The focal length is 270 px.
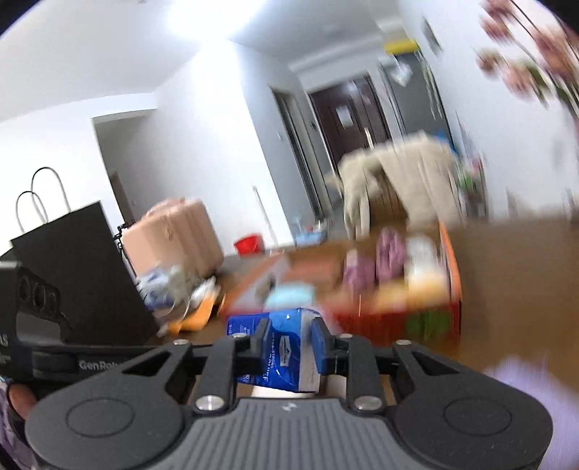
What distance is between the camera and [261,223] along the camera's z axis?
10.519 ft

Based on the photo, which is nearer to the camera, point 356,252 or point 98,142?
point 356,252

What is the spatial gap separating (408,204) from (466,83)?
1.124 metres

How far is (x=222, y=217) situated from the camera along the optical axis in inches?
132.74

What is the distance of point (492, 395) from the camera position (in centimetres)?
4.7

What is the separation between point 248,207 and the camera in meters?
3.160

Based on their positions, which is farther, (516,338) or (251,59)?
(251,59)

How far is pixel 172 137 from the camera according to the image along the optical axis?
3104 millimetres

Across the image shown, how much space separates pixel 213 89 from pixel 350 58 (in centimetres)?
261.3

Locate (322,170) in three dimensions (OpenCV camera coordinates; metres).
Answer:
(0.524, -1.552, 4.387)

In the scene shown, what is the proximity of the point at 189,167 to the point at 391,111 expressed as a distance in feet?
10.981

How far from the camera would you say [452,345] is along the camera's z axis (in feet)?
0.863

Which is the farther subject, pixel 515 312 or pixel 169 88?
pixel 169 88

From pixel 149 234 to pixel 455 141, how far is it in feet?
9.136

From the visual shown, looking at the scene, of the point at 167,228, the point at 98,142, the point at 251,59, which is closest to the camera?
the point at 167,228

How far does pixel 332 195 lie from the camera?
15.144ft

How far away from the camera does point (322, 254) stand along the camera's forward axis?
21.40 inches

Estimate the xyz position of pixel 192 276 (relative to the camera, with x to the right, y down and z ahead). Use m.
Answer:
(-0.269, 0.040, 0.698)

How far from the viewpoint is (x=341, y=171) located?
46.19 inches

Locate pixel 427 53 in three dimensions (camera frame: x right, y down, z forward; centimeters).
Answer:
(134.0, -204.9, 179.1)

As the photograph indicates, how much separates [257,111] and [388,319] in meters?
3.120

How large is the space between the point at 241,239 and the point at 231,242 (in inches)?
9.05

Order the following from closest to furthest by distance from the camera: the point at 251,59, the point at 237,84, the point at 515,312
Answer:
the point at 515,312, the point at 237,84, the point at 251,59
